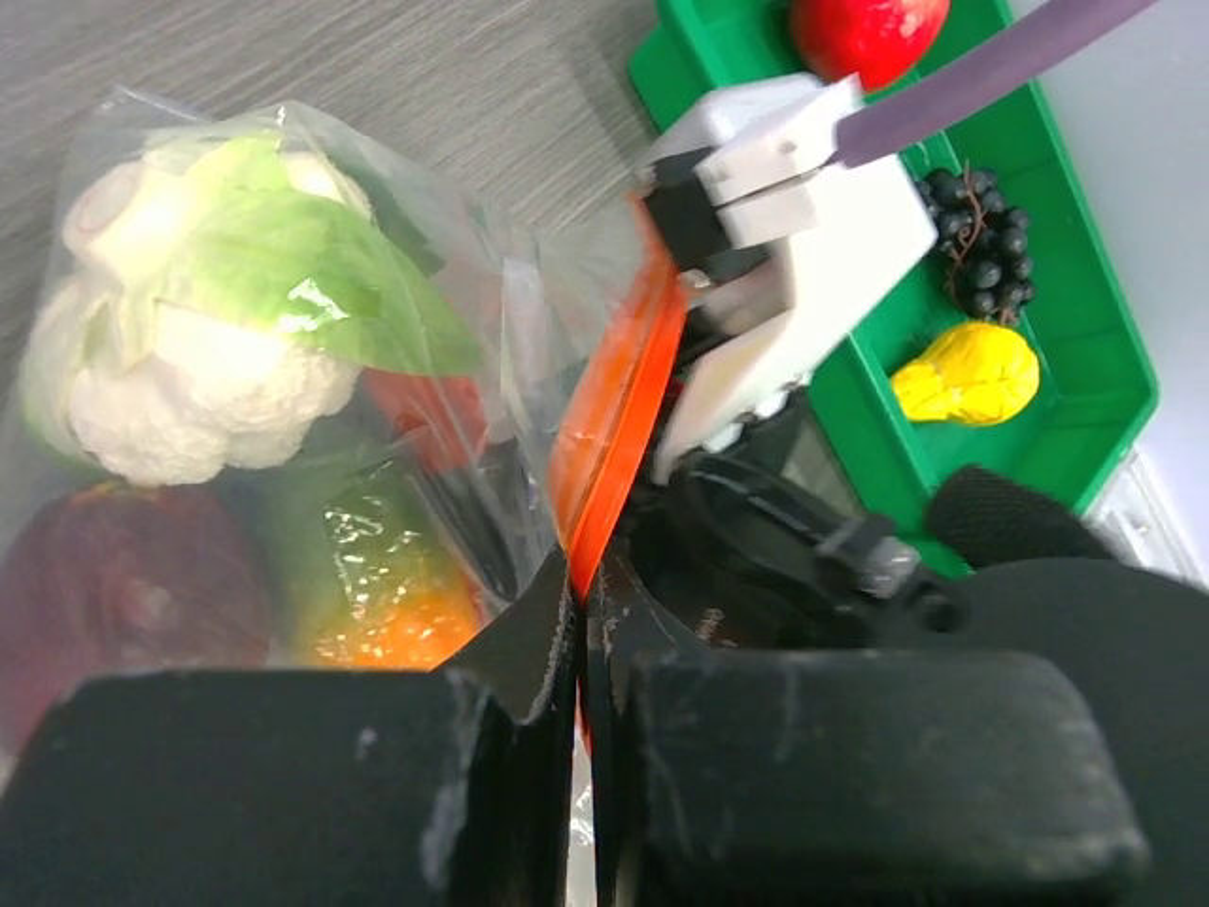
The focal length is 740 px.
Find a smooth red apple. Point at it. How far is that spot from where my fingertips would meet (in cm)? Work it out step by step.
Where the fingertips would meet: pixel (589, 548), depth: about 14.9 cm
Smooth red apple: pixel (875, 38), depth: about 38.3 cm
Ahead = object depth - fingertip depth = 38.3 - 14.9 = 23.4 cm
Right of the fingertips: about 14.4 cm
Down from the fingertips: about -23.6 cm
Straight-line distance = sqrt(ahead^2 + right^2 + down^2) = sqrt(23.4^2 + 14.4^2 + (-23.6)^2) = 36.2 cm
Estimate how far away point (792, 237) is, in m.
0.118
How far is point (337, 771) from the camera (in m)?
0.031
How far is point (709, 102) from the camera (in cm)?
12.2
